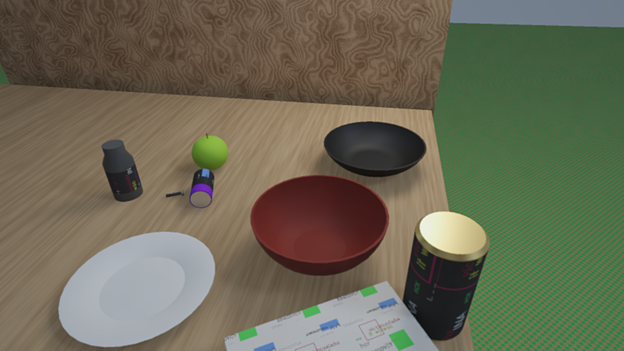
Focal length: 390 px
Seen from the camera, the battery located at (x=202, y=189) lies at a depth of 57.7 cm.
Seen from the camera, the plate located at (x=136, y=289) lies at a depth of 45.6 cm.
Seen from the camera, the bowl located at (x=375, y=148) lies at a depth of 72.9 cm.
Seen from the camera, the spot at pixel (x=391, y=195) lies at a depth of 61.2 cm.
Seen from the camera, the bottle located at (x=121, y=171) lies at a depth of 57.9 cm.
